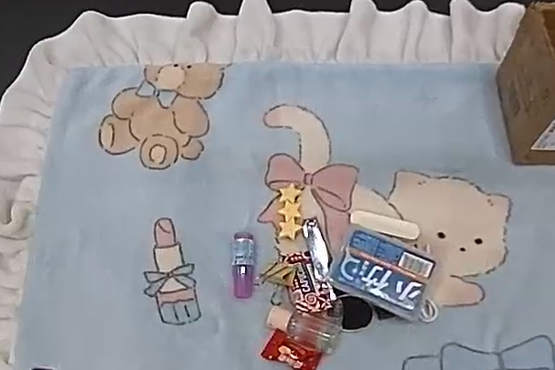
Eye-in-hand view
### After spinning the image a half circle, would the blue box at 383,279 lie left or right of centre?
Left

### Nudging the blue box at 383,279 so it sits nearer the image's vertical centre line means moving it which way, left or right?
Left

